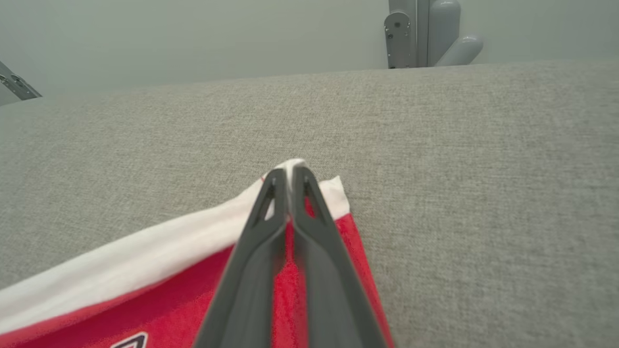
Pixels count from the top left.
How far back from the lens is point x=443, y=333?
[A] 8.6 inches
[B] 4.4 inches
B
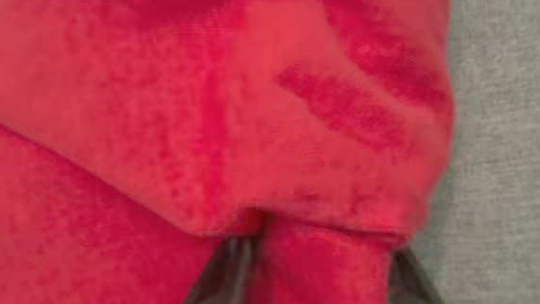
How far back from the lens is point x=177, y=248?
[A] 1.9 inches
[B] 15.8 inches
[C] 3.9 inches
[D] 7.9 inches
C
